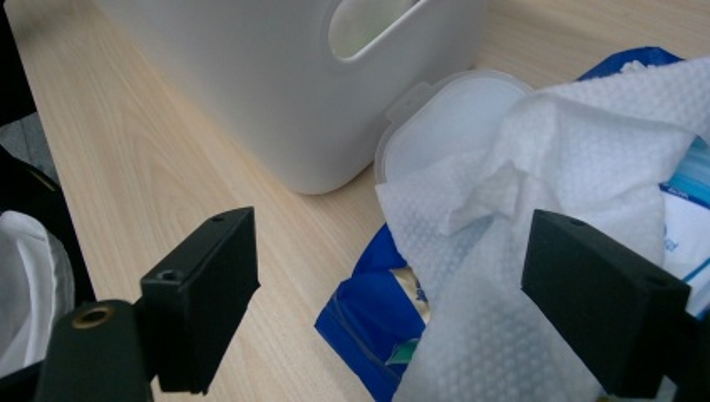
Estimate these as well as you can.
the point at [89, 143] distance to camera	30.2 centimeters.
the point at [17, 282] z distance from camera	31.3 centimeters.
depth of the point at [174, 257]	7.2 centimeters.
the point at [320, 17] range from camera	13.0 centimeters.
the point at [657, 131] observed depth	12.9 centimeters.
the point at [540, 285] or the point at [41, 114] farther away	The point at [41, 114].
